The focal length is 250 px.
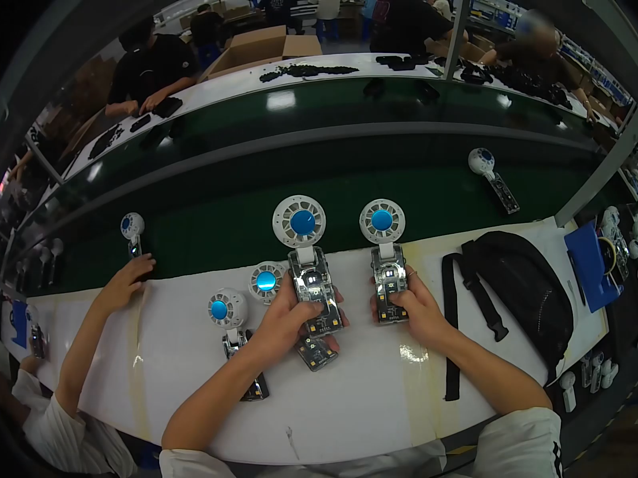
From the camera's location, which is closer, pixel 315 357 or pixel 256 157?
pixel 315 357

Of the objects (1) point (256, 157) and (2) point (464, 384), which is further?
(1) point (256, 157)

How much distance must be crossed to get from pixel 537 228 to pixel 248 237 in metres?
0.723

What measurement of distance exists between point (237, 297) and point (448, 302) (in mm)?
322

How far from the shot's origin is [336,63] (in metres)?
0.824

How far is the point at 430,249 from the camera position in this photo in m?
0.385

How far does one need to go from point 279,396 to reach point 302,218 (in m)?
0.254

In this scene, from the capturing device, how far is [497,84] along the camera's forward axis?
75.9cm

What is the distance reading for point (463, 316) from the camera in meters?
0.324

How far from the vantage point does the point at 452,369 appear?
29.0cm

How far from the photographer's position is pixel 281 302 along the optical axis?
0.267m

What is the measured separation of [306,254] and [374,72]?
83.0 centimetres

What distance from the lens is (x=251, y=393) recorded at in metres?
0.286

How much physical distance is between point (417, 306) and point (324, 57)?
1.092 metres

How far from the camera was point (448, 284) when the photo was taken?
35.4 centimetres

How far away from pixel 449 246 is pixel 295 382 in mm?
330

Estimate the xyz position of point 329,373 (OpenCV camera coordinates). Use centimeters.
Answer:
(1.2, 19.0, 31.0)

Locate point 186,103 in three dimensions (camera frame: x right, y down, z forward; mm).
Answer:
(-561, -566, 802)

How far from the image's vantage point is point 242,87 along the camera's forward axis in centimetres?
78.4

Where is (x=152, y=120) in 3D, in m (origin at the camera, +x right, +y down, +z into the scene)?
(-0.720, -0.507, 0.781)
